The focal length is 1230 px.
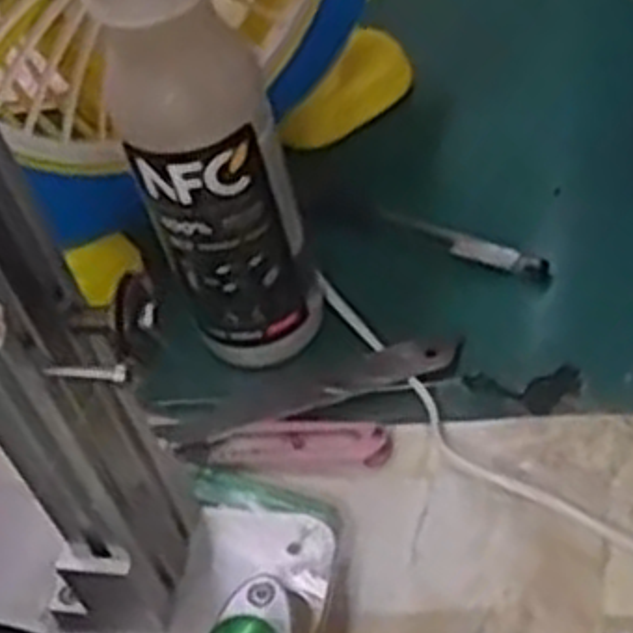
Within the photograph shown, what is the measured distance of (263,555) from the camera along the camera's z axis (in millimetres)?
420

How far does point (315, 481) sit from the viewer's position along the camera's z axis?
455 mm

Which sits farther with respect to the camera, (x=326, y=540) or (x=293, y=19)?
(x=293, y=19)

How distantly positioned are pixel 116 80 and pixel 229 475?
0.148m

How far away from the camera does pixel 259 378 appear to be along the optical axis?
1.615 feet

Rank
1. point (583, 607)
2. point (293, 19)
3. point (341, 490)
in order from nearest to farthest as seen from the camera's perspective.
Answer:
point (583, 607) → point (341, 490) → point (293, 19)

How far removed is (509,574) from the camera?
40.9 cm

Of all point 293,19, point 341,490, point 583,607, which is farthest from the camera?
point 293,19

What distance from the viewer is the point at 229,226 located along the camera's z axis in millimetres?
436

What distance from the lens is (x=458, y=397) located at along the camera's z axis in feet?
1.506

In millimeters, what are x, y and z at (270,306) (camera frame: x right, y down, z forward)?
(-17, -4, 467)

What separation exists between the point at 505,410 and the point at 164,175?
148mm

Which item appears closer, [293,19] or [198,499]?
[198,499]

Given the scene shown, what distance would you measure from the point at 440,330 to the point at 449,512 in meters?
0.085

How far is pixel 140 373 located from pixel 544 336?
0.541 ft

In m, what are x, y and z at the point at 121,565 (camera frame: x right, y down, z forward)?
(-0.060, 0.077, 0.380)

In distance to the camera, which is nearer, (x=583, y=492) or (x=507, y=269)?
(x=583, y=492)

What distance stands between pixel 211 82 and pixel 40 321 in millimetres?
127

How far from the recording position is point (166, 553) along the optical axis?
40.8 centimetres

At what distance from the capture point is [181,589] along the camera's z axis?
1.370 feet

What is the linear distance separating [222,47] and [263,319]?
4.21 inches

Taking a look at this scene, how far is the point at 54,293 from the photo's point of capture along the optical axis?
0.329 metres

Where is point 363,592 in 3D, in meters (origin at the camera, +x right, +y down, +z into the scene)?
(0.017, 0.097, 0.426)
